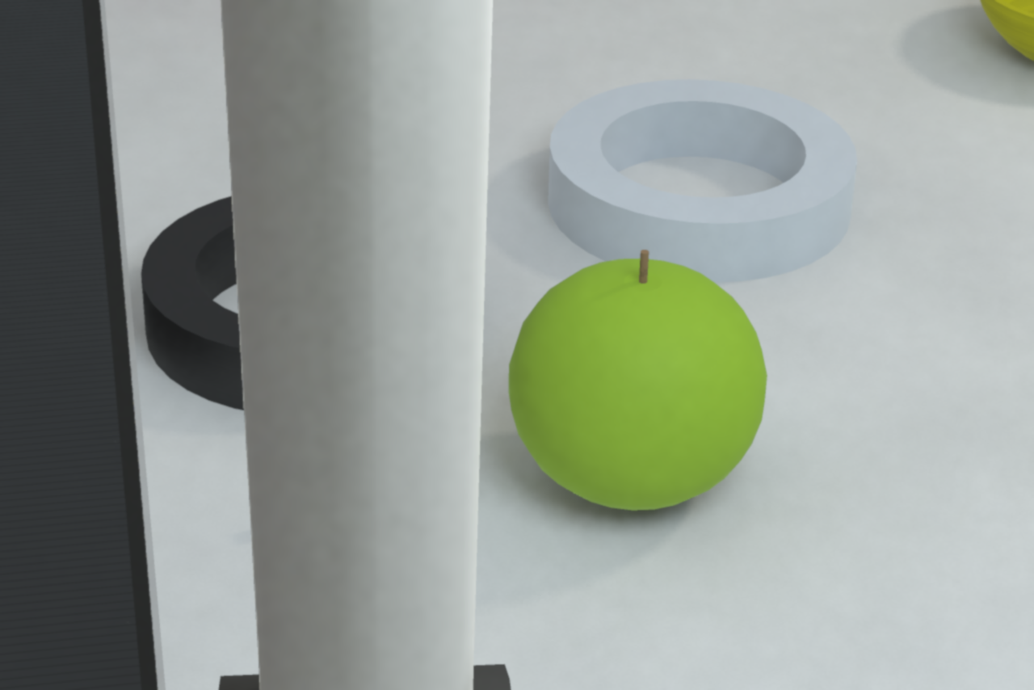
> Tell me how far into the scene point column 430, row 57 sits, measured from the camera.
around 34.2 centimetres
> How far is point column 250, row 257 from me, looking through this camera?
around 37.3 centimetres
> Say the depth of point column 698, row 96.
around 90.2 centimetres
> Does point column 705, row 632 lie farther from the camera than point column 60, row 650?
no
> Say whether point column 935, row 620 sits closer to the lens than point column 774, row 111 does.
yes
